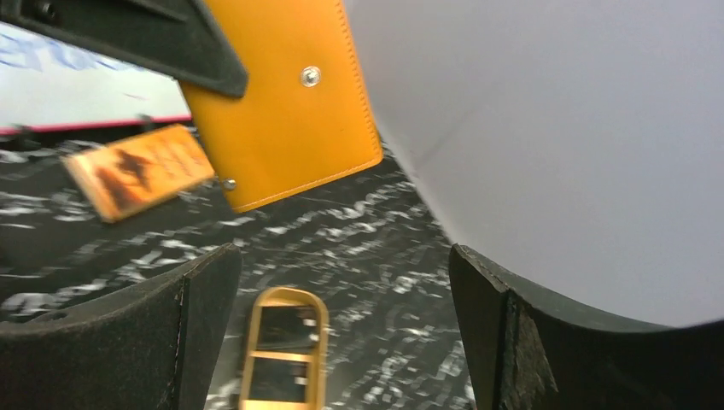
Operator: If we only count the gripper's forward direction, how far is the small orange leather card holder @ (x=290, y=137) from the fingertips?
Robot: Approx. 62 mm.
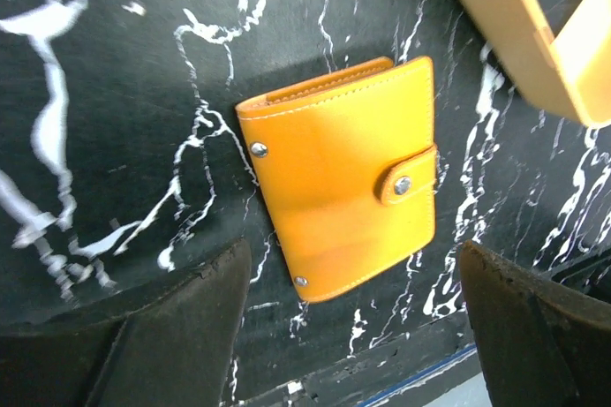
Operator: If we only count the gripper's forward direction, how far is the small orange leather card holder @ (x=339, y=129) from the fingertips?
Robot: Approx. 33 mm.
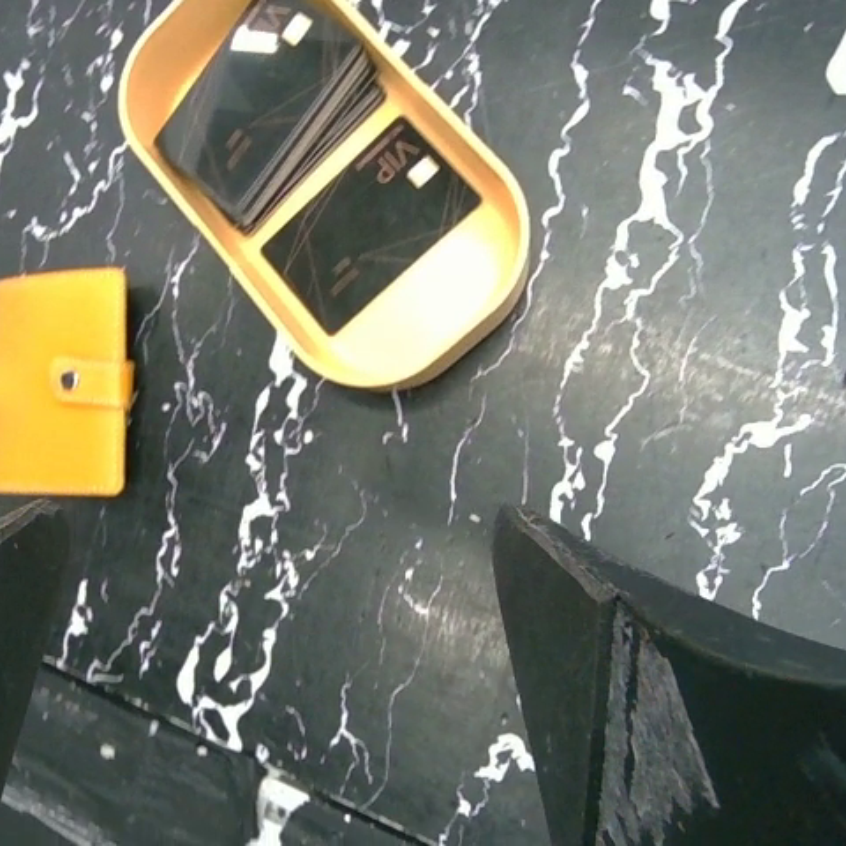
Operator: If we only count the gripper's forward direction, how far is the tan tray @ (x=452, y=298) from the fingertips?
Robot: Approx. 160 mm.
